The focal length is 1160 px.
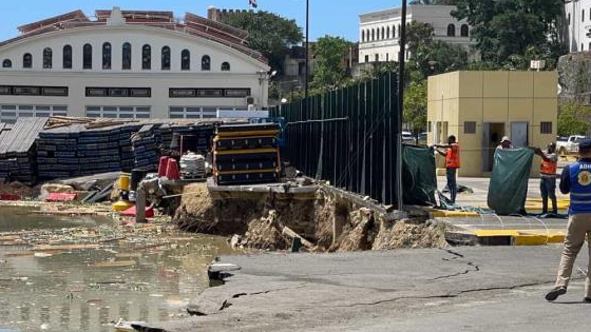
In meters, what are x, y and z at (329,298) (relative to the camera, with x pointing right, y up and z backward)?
(0.41, -1.59, -13.89)

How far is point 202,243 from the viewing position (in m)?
27.5

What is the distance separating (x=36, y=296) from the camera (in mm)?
18064

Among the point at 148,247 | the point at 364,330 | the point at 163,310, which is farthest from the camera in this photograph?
the point at 148,247

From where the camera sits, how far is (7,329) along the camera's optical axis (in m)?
15.0

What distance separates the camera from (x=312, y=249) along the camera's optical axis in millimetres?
25542

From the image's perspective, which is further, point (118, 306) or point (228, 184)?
point (228, 184)

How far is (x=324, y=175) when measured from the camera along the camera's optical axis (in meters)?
30.7

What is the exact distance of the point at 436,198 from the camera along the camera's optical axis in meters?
25.0

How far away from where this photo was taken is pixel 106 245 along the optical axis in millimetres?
26580

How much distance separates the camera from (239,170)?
1192 inches

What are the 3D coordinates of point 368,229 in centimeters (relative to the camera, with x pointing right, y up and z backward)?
(143, -123, -2267)

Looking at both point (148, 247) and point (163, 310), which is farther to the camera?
point (148, 247)

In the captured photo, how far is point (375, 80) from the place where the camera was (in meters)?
23.0

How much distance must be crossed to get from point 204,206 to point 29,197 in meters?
15.1

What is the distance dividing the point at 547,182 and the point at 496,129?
57.4 feet

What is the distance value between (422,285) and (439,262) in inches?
85.9

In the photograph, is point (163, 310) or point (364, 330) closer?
point (364, 330)

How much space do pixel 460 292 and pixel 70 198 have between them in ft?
96.0

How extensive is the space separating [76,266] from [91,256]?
1721 mm

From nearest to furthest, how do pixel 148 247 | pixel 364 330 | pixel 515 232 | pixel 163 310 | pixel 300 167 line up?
pixel 364 330
pixel 163 310
pixel 515 232
pixel 148 247
pixel 300 167

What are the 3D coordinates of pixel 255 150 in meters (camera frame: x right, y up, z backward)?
(-1.04, 0.41, -30.46)

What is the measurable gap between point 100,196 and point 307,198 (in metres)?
15.5
